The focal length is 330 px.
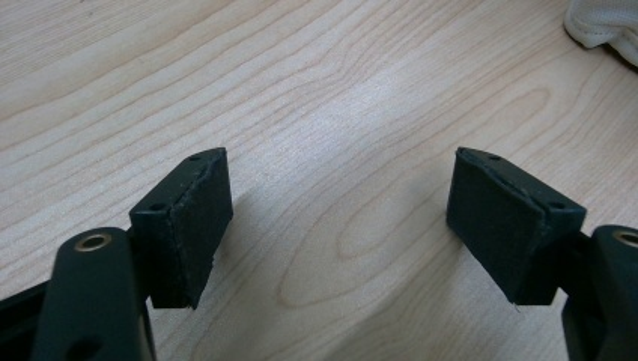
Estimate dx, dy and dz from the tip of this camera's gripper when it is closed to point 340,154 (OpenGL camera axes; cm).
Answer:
(0.3, 0.5, -0.6)

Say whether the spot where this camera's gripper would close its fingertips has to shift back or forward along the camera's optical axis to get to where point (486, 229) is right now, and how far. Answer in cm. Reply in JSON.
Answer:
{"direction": "back", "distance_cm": 2.9}

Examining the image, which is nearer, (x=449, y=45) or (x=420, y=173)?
(x=420, y=173)

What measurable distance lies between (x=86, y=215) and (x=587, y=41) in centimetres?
19.9

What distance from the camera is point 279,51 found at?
0.438 feet

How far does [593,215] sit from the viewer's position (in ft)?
0.345

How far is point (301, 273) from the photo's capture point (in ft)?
0.318

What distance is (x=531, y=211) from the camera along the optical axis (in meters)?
0.064

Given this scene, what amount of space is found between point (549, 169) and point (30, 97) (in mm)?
191

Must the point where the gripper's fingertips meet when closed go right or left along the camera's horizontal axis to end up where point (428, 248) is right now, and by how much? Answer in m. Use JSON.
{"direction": "right", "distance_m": 0.029}

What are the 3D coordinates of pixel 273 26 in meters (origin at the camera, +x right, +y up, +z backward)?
(-0.020, 0.066, -0.140)

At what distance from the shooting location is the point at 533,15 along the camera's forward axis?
144 millimetres

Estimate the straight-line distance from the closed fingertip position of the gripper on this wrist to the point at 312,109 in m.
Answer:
0.027

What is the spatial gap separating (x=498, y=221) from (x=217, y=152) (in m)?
0.073

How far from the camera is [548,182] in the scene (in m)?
0.110

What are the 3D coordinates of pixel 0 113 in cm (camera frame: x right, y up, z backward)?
(-11.7, 2.5, -11.9)

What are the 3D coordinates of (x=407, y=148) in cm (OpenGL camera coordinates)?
(3.1, 1.2, -11.5)

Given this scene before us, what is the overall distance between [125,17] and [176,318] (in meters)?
0.129

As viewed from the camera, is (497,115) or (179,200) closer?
(179,200)

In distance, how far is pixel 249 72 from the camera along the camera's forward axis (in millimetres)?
129

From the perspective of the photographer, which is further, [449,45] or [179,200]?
[449,45]

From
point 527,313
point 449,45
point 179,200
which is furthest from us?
point 449,45

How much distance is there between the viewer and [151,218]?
2.53 inches

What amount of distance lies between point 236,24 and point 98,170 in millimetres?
81

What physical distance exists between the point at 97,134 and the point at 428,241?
0.119m

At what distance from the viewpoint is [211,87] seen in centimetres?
12.5

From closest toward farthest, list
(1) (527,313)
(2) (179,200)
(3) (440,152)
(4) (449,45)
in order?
(2) (179,200) → (1) (527,313) → (3) (440,152) → (4) (449,45)
